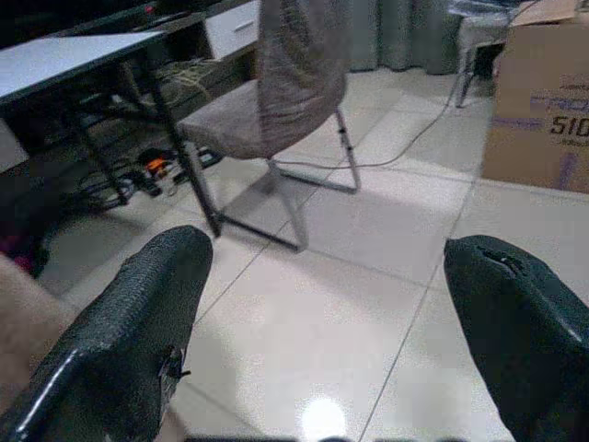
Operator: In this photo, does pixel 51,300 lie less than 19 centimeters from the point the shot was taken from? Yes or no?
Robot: No
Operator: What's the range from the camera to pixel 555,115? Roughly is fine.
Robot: 107 centimeters
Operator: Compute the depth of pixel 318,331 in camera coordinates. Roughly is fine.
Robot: 99 centimeters
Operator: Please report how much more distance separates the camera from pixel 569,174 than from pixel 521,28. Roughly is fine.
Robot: 17 centimeters
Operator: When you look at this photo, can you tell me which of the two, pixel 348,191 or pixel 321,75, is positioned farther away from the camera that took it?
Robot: Pixel 348,191
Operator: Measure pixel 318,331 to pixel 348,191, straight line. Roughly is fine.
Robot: 60 centimeters
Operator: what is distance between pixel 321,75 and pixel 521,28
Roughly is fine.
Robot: 55 centimeters
